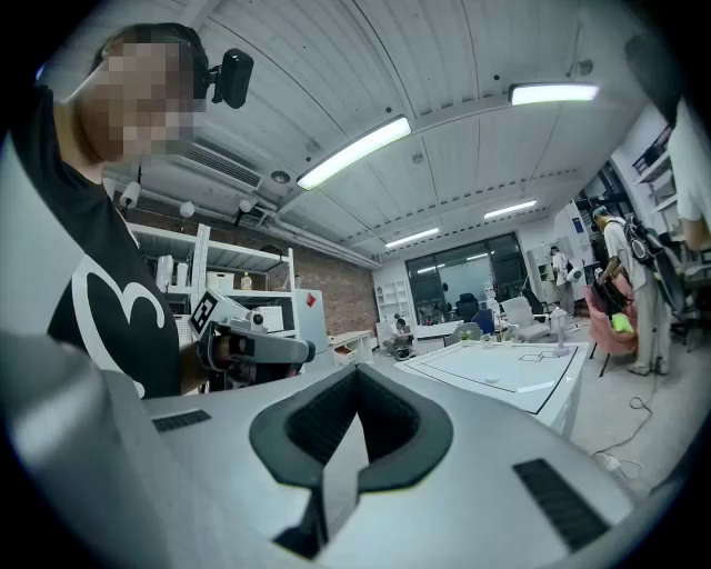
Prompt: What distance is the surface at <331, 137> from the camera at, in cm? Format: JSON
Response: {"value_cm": 145.1}

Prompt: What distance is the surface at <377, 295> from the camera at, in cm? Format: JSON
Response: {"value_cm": 521.9}

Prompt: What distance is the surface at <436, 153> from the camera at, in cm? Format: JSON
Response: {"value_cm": 176.9}

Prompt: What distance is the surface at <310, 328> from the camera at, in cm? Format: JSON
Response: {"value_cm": 208.7}

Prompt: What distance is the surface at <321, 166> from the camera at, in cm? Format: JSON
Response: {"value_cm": 142.9}

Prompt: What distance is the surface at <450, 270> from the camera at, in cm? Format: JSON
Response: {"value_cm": 453.7}

